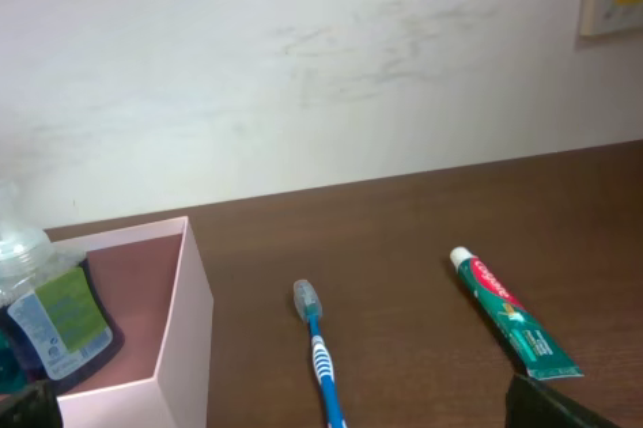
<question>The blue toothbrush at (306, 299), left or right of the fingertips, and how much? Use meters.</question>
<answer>0.028 m right</answer>
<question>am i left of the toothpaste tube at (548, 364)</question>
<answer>yes</answer>
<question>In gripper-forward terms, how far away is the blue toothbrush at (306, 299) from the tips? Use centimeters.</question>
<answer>24.6 cm</answer>
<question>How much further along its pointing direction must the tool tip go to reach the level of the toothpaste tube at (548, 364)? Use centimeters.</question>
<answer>15.2 cm</answer>
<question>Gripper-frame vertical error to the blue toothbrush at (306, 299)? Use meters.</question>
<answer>0.126 m down</answer>
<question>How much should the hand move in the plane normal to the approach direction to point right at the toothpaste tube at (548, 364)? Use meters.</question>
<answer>0.177 m right, 0.117 m down</answer>
